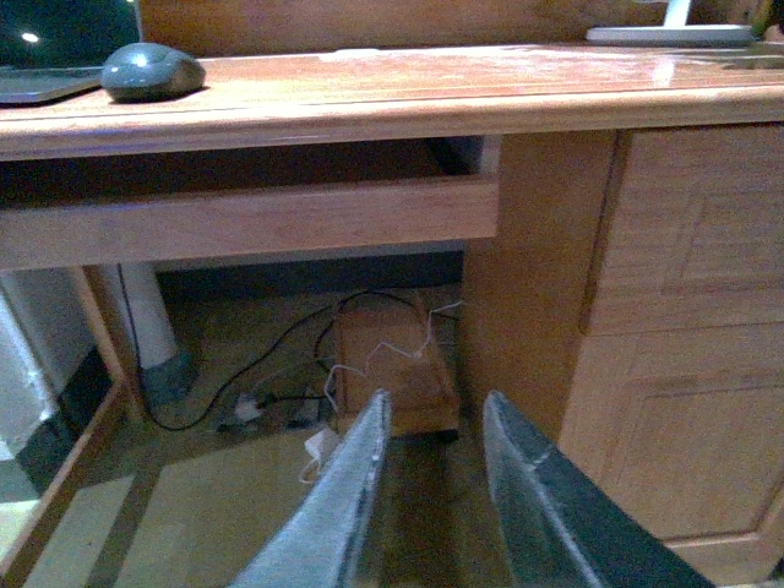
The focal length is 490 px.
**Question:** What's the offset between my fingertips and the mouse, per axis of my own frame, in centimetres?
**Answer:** left: 20.0, up: 3.5 and forward: 32.9

